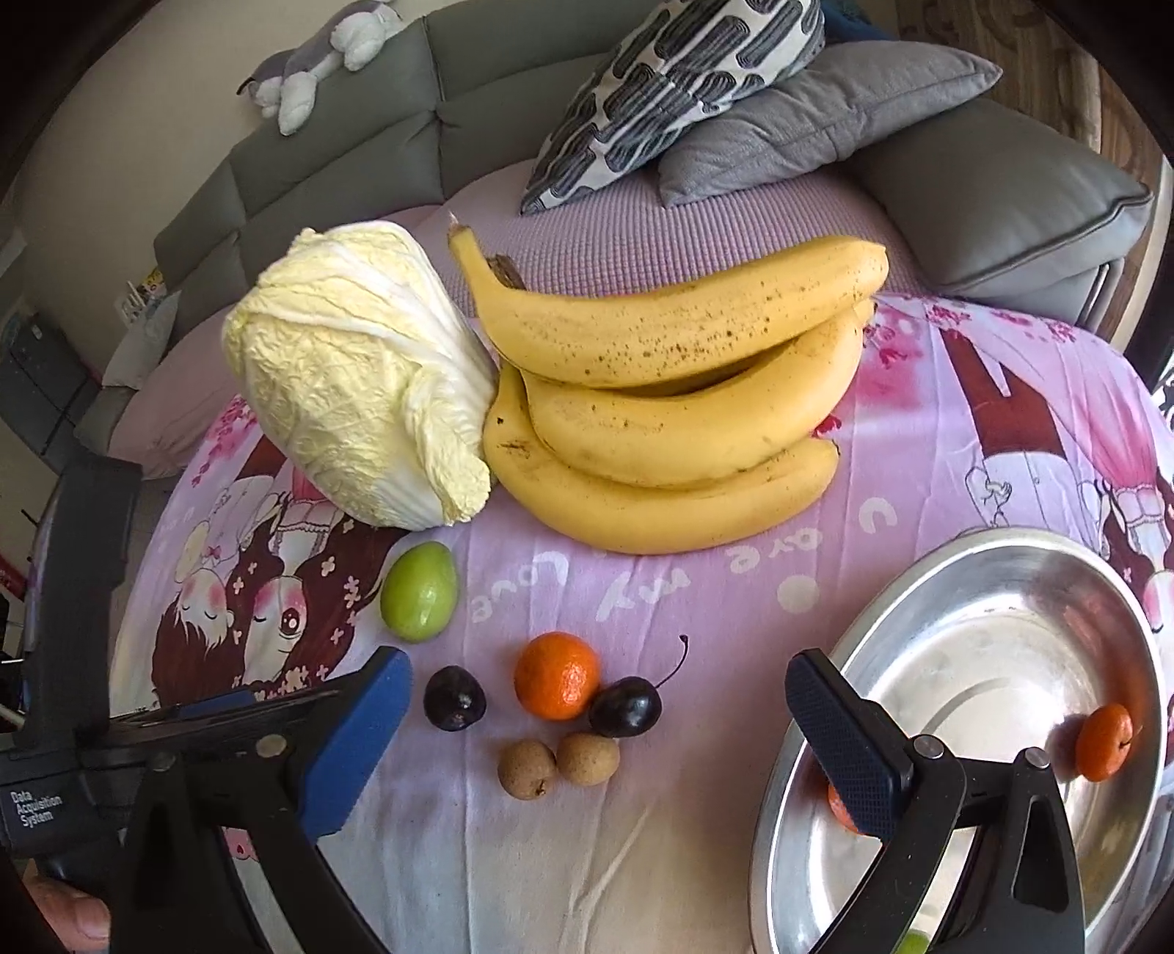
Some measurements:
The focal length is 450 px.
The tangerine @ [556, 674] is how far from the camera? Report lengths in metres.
Around 0.162 metres
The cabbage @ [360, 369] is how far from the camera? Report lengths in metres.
Around 0.129 metres
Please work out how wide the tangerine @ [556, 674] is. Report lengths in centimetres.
Around 3.2 centimetres
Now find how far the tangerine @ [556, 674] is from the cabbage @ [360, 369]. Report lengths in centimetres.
Around 12.9 centimetres
